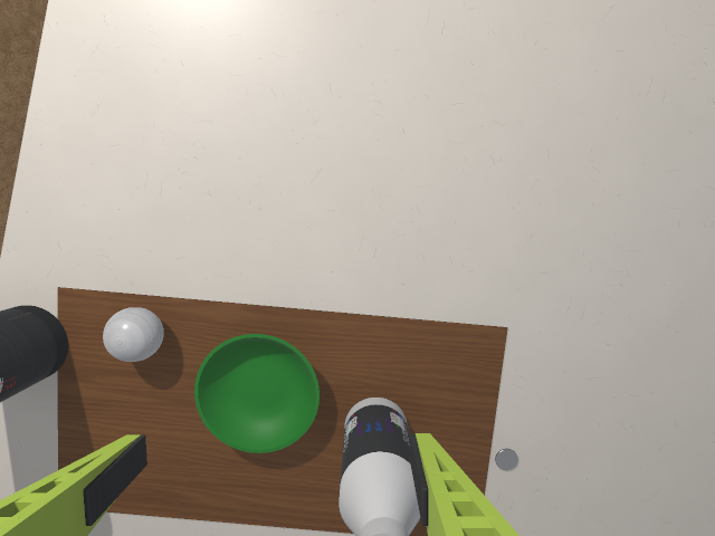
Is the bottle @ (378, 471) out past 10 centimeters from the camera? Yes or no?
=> Yes
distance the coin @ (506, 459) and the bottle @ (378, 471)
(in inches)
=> 6.8 inches
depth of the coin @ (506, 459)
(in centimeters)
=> 40.1 centimeters
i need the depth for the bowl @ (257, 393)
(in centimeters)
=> 39.1 centimeters
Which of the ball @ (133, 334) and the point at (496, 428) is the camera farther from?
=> The point at (496, 428)
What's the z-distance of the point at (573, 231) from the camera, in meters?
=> 0.375 meters
